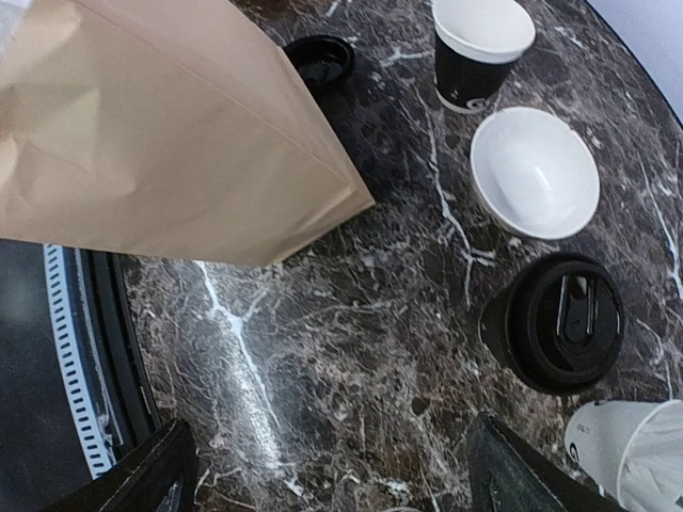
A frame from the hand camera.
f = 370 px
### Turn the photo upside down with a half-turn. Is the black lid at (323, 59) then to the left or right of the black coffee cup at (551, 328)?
right

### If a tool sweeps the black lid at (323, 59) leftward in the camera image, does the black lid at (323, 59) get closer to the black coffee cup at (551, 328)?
no

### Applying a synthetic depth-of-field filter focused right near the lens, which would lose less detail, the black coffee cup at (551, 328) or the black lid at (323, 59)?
the black coffee cup

